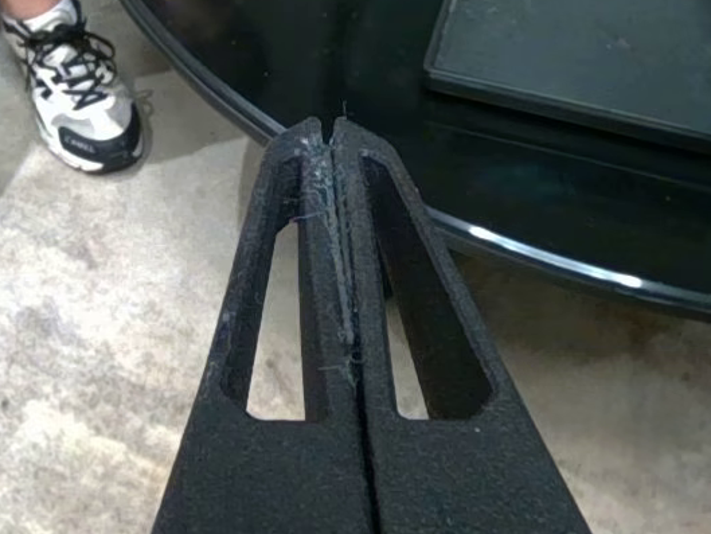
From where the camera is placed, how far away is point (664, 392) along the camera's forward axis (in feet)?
2.995

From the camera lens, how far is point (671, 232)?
465mm

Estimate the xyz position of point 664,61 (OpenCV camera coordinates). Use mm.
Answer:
(182, -123, 539)

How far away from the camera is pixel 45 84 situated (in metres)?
0.956

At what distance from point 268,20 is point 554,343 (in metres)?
0.522

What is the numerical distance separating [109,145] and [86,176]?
0.063m

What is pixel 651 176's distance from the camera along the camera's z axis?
48.9 cm

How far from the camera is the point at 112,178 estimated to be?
40.38 inches

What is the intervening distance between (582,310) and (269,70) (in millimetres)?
554

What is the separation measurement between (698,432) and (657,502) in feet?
0.284

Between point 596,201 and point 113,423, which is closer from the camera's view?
point 596,201

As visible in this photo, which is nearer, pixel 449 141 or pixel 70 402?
pixel 449 141

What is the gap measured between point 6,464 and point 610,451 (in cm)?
57.5

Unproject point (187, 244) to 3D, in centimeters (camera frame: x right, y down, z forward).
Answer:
(-19.3, -2.4, 97.5)

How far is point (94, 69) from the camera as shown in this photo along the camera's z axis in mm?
971

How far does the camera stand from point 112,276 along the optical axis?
0.944 m

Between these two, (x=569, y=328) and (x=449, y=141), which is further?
(x=569, y=328)

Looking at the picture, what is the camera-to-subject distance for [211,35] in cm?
52.8

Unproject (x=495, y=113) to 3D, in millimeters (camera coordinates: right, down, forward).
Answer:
(77, -87, 507)

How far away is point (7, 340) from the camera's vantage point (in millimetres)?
890

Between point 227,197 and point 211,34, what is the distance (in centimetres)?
49.6
